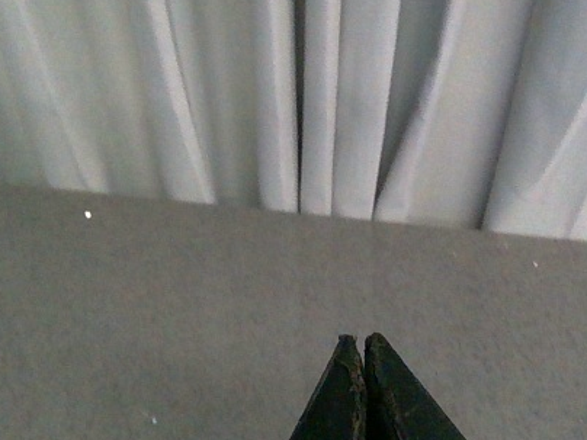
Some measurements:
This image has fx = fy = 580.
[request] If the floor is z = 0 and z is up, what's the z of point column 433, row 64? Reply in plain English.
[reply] It's 6.1 in up.
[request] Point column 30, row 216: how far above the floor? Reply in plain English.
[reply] Its height is 0.0 in.
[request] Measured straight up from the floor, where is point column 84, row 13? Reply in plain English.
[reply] It's 6.9 in up.
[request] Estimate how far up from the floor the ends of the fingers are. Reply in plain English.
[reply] I'd estimate 8.9 in.
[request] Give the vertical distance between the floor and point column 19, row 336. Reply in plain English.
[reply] Its height is 0.0 in.
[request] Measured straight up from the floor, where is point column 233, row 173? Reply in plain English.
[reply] It's 1.0 in up.
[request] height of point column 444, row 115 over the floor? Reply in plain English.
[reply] It's 4.2 in up.
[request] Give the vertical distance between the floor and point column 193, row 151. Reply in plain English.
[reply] Its height is 2.1 in.
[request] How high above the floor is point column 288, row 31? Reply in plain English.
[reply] Its height is 6.9 in.
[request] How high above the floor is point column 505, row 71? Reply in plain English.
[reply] It's 5.7 in up.
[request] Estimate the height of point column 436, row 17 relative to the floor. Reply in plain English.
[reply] Its height is 7.4 in.
